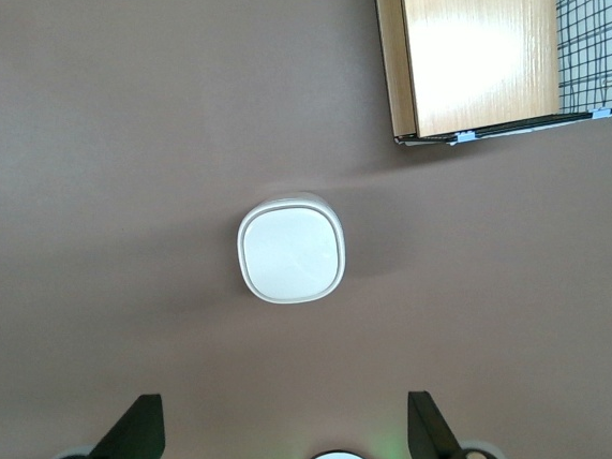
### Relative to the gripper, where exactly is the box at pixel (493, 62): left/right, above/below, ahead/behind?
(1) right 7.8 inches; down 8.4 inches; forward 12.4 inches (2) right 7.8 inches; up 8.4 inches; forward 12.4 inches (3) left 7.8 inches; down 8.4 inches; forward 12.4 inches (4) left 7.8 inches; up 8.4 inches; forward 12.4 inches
2

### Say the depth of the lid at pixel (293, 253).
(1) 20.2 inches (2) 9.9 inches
1

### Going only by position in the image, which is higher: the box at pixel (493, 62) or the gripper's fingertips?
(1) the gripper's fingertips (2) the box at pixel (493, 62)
2

